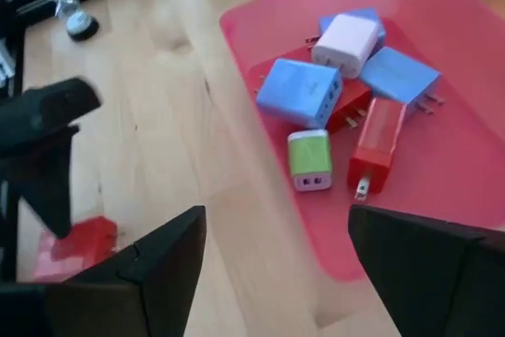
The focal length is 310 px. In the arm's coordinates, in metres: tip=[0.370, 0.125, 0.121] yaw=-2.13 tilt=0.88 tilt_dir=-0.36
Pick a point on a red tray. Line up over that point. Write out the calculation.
Red tray: pixel (479, 160)
Where the gripper would land: (311, 278)
Gap right in the picture ≈ 0.138 m
Gap up in the picture ≈ 0.084 m
Picture right, in the arm's axes = (cos(yaw), sin(yaw)) = (cos(-2.13), sin(-2.13)) = (-0.531, -0.848)
Picture up, in the arm's axes = (-sin(yaw), cos(yaw)) = (0.848, -0.531)
Move = gap right * picture right + gap up * picture up = 0.138 * (-0.531, -0.848) + 0.084 * (0.848, -0.531) = (-0.002, -0.162) m
New position = tip + move = (0.370, 0.125) + (-0.002, -0.162) = (0.368, -0.037) m
Length of the move = sqrt((-0.002)^2 + (-0.162)^2) = 0.162 m
Lined up already (within 0.02 m)? 0.162 >= 0.02, so no
